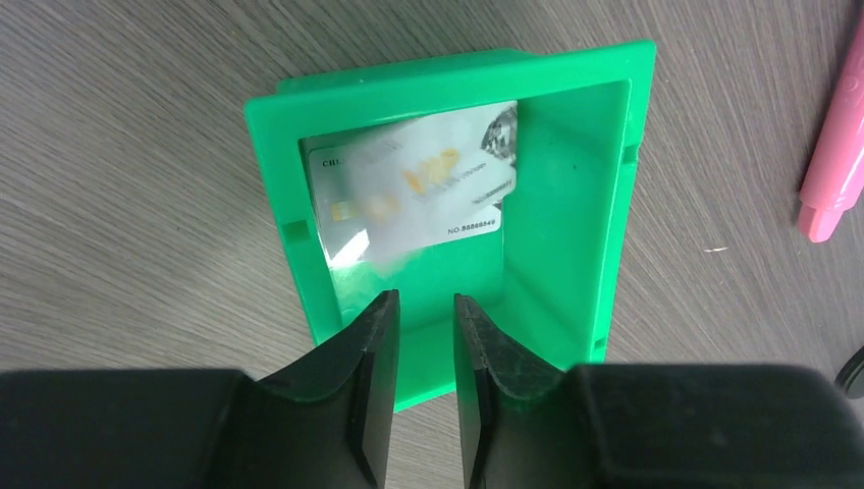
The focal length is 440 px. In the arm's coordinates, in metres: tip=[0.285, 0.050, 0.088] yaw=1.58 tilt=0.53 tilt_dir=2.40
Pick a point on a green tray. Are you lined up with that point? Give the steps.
Green tray: pixel (535, 269)
Spot straight below the gripper: (376, 231)
Error right in the picture ≈ 0.076 m
Error up in the picture ≈ -0.028 m
Picture right, in the arm's axes = (cos(yaw), sin(yaw)) = (cos(1.58), sin(1.58)) = (-0.009, 1.000)
Picture up, in the arm's axes = (-sin(yaw), cos(yaw)) = (-1.000, -0.009)
Move = error right × picture right + error up × picture up = 0.076 × (-0.009, 1.000) + (-0.028) × (-1.000, -0.009) = (0.027, 0.076) m
Goal = tip + move = (0.285, 0.050) + (0.027, 0.076) = (0.312, 0.126) m
Distance to move = √(0.027² + 0.076²) = 0.081 m
Lined up (within 0.02 m)? 0.081 ≥ 0.02, so no
